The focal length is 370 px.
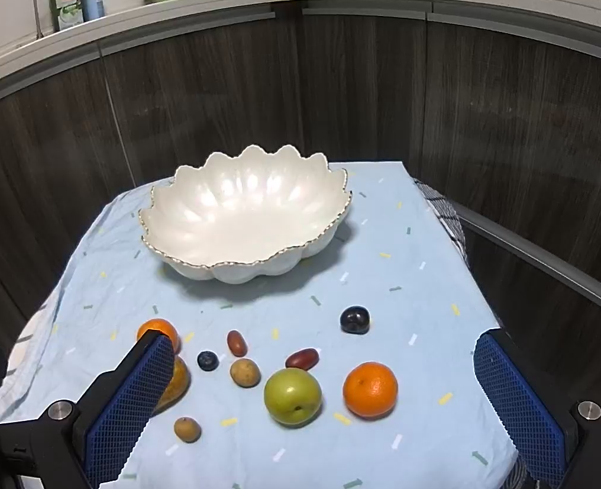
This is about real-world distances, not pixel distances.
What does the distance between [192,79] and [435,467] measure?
0.76m

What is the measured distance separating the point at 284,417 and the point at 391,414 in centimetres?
9.1

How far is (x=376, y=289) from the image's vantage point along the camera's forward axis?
401 mm

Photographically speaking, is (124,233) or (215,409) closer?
(215,409)

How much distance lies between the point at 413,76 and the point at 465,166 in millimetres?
175

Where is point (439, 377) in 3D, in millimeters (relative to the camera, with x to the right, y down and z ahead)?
(125, 123, 300)

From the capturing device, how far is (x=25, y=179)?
1.839 feet

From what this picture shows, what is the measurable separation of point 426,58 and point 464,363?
1.500 feet

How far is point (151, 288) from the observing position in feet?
1.43

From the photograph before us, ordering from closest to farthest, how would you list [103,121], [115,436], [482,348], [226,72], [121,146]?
1. [115,436]
2. [482,348]
3. [103,121]
4. [121,146]
5. [226,72]

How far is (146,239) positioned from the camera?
16.06 inches

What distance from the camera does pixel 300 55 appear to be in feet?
2.53

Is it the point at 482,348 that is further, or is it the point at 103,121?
the point at 103,121

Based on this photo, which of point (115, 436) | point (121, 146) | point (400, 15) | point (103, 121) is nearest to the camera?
point (115, 436)

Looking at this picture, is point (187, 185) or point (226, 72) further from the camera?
point (226, 72)

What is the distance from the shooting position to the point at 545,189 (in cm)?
43.1

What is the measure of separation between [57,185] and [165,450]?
1.918 feet

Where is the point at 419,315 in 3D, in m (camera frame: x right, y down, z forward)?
(0.123, 0.075, 0.362)

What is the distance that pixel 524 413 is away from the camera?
2.74 inches

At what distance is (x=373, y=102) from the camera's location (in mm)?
650

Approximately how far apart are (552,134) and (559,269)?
212 millimetres

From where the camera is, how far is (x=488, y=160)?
498 millimetres

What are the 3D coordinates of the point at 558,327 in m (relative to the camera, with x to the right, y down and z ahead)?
(0.432, 0.146, 0.493)
